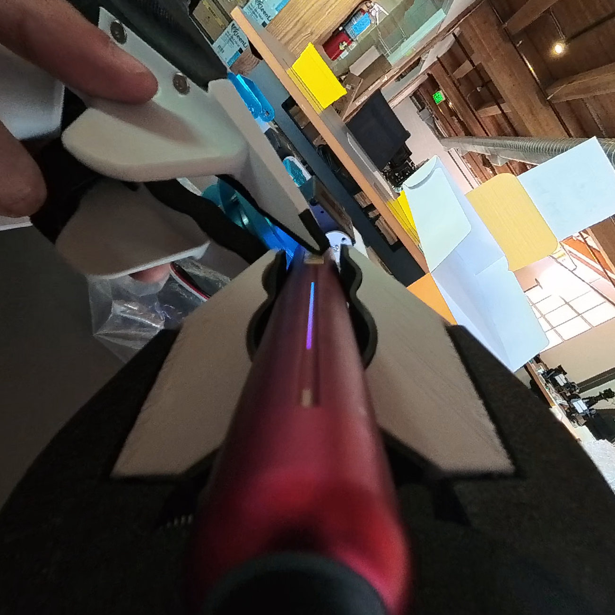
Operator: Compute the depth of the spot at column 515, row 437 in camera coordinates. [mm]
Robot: Roughly 68 millimeters
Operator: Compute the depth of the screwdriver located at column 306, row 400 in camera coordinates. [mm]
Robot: Roughly 59 millimeters
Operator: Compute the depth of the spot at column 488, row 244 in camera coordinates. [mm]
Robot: Roughly 874 millimeters
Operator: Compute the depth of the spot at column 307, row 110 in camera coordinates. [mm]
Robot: Roughly 1197 millimeters
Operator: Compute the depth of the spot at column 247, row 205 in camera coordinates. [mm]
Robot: Roughly 180 millimeters
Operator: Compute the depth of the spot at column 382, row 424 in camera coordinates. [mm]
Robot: Roughly 71 millimeters
